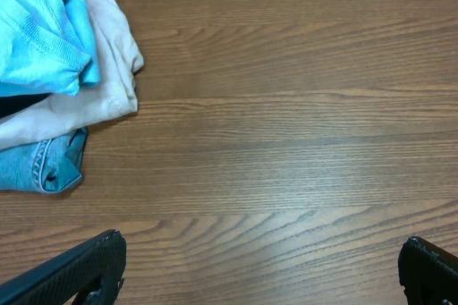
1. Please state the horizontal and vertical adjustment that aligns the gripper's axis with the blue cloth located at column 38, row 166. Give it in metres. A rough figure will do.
Left: 0.25 metres, down: 0.09 metres
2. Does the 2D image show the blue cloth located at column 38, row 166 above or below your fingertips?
Above
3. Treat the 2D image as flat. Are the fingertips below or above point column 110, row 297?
Above
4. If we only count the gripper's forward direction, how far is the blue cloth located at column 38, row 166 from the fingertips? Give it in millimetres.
206 millimetres
